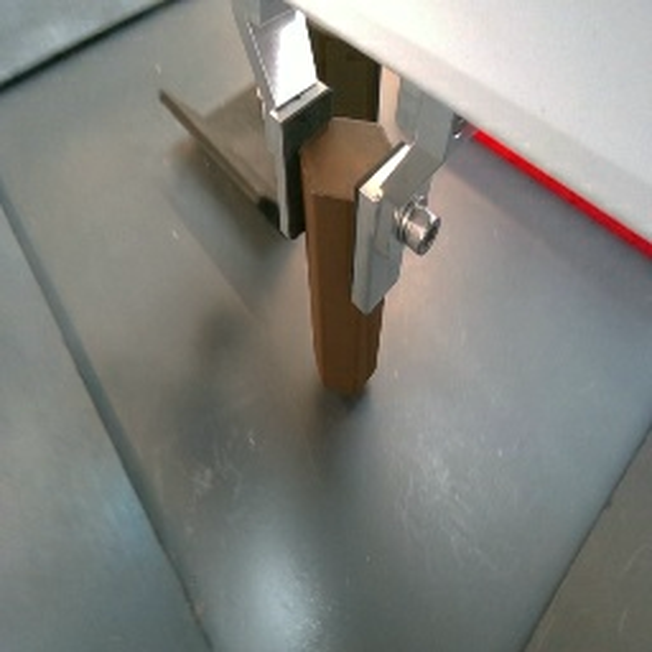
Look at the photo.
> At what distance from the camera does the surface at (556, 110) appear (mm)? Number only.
60
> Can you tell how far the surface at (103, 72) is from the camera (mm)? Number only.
369
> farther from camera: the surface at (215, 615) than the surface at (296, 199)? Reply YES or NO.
YES
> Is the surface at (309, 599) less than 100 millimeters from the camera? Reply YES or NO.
NO
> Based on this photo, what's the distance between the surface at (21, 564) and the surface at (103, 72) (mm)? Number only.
345
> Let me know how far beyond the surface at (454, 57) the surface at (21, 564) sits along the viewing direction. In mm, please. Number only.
73
